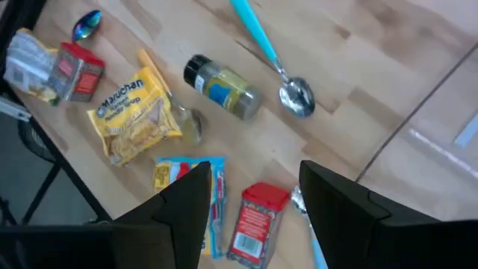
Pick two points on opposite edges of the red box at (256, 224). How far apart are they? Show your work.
Actual size ≈ 4.8 cm
Opposite edges: (237, 218), (278, 231)
Size in pixels = √((278 − 237)² + (231 − 218)²) = 43 px
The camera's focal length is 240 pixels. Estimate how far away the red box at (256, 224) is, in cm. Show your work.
Depth = focal length × actual size ÷ size in pixels = 240 × 4.8 ÷ 43 = 26.8 cm
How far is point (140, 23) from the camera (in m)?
0.399
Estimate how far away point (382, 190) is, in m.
0.273
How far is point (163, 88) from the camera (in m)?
0.354
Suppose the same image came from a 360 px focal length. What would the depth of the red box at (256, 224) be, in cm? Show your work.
Depth = focal length × actual size ÷ size in pixels = 360 × 4.8 ÷ 43 = 40.2 cm
